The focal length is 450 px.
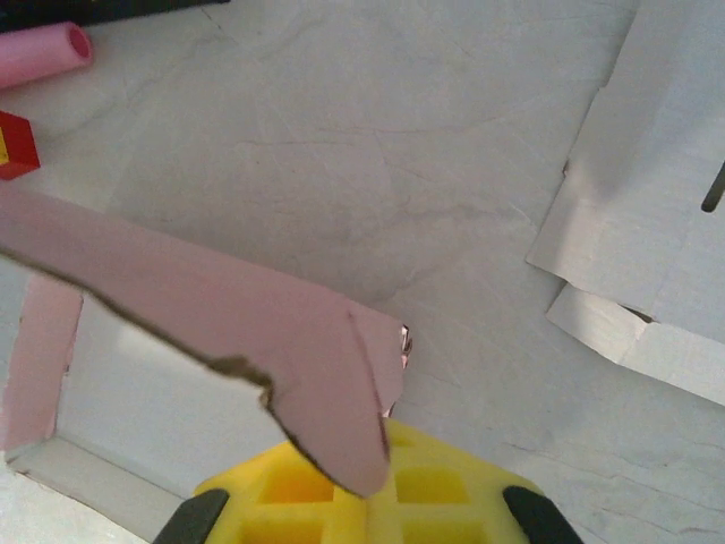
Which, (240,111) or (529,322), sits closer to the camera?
(529,322)

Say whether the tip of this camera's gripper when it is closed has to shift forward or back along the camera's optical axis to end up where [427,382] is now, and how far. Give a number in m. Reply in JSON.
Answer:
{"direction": "forward", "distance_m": 0.128}

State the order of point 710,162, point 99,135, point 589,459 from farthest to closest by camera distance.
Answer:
point 99,135 → point 589,459 → point 710,162

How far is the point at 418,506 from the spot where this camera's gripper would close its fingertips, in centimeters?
3.4

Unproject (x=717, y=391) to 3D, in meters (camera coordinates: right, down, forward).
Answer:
(0.149, 0.049, 0.182)

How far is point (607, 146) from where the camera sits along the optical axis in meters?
0.18

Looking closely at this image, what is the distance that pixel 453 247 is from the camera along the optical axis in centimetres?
21.5

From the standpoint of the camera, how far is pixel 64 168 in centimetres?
26.9

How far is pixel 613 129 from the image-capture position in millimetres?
183

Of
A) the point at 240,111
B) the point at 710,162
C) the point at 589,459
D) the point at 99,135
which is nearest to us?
the point at 710,162

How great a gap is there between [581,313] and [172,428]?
227mm

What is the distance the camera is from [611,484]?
0.20 metres

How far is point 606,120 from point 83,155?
28.2cm

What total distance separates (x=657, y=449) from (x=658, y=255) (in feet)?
0.30

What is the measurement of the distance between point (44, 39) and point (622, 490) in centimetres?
37.2

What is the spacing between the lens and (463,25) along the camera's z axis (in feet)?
0.69

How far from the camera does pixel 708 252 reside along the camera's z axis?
167 millimetres

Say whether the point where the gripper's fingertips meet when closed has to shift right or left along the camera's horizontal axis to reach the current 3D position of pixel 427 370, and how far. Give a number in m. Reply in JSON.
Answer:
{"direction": "right", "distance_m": 0.033}

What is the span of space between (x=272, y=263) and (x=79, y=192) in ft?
0.44

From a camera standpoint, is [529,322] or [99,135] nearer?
[529,322]

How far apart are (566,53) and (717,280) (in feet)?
0.38

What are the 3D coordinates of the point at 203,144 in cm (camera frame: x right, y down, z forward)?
(-8.5, -7.2, 24.6)

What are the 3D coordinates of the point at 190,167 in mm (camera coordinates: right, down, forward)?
(-93, -60, 248)

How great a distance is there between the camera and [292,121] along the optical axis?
0.23 meters

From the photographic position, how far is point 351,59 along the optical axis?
224mm

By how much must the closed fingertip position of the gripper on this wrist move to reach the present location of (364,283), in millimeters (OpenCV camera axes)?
(2, -30, 134)

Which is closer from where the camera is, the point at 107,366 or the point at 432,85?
the point at 432,85
